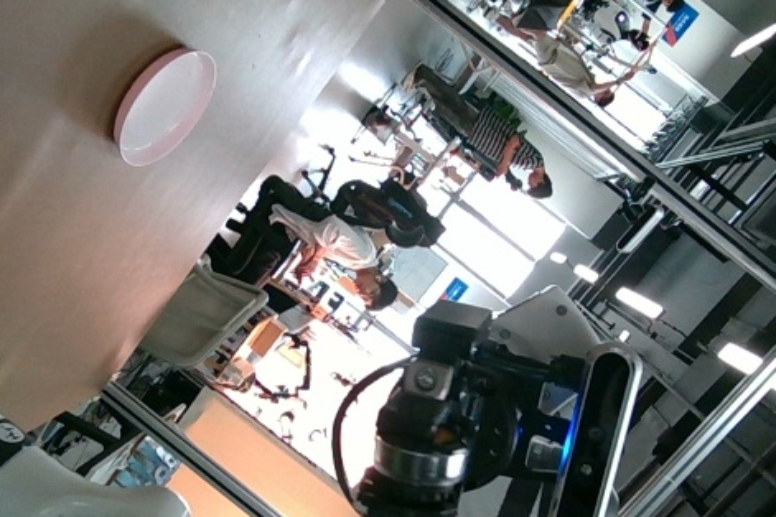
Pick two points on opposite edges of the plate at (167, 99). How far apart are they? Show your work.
True span ~ 18.0 cm
Edges: (119, 149), (210, 58)
Span in the image = sqrt((210 - 119)**2 + (149 - 58)**2) = 129 px
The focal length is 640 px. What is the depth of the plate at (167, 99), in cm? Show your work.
Depth = focal length * true span / span in the image = 640 * 18.0 / 129 = 89.3 cm
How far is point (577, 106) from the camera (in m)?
1.29
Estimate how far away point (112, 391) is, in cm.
159.6
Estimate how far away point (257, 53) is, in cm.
104.9
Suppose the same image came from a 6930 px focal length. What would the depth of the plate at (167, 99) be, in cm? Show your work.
Depth = focal length * true span / span in the image = 6930 * 18.0 / 129 = 967.0 cm
